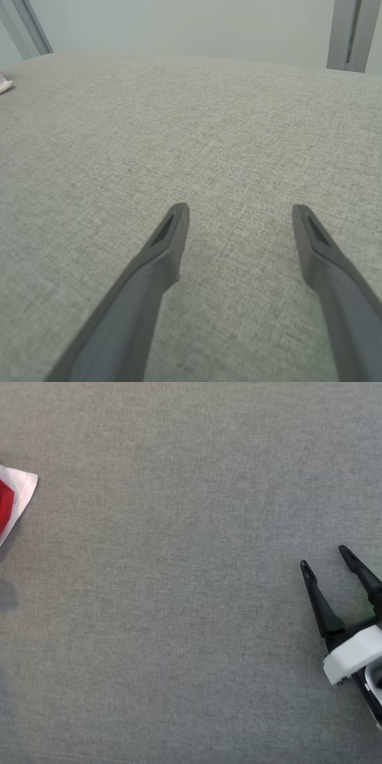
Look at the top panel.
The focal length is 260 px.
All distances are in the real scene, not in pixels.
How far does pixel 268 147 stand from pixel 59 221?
119 millimetres

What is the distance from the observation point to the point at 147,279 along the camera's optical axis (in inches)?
2.93

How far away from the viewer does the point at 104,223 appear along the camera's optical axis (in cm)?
13.4

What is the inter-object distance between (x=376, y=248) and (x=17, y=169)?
213mm

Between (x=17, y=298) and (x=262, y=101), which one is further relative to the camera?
(x=262, y=101)

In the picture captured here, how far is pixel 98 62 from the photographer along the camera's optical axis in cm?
35.9

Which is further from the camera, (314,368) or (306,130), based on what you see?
(306,130)

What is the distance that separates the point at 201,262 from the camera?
0.11 meters

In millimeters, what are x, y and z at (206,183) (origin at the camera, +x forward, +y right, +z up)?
(138, 8, 4)

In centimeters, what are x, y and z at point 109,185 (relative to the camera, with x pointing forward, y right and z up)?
(15.4, -4.5, 0.3)

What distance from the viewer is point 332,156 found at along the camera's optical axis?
0.439 feet

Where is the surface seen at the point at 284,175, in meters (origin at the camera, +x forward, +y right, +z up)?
(0.130, 0.048, 0.008)

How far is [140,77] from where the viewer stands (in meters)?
0.28

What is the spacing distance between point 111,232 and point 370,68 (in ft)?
1.81

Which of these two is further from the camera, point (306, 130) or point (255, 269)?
point (306, 130)

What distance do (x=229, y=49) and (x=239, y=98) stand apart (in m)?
0.47

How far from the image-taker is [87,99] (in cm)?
25.6

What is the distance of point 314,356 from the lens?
0.245ft

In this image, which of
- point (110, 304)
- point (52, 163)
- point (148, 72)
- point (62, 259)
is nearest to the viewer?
point (110, 304)

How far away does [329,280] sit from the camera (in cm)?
6.9

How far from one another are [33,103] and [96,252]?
0.22 meters

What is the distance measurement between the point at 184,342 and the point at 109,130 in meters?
0.16

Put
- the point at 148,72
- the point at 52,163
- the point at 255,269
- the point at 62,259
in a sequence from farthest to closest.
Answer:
the point at 148,72 > the point at 52,163 > the point at 62,259 > the point at 255,269
